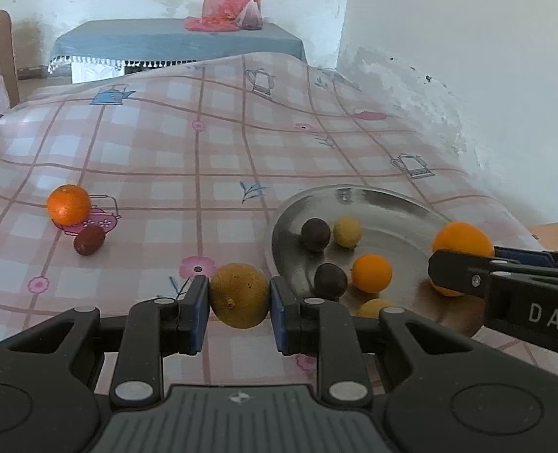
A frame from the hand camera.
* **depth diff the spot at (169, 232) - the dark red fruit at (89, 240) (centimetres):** 4
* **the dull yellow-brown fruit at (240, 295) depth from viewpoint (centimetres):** 14
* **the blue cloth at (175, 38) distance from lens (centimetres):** 151
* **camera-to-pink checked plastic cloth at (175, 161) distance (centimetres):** 40
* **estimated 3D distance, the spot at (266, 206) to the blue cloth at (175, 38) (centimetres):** 152
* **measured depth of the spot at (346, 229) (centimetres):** 32
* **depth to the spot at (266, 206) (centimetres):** 36
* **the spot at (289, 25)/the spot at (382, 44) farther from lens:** spot at (289, 25)
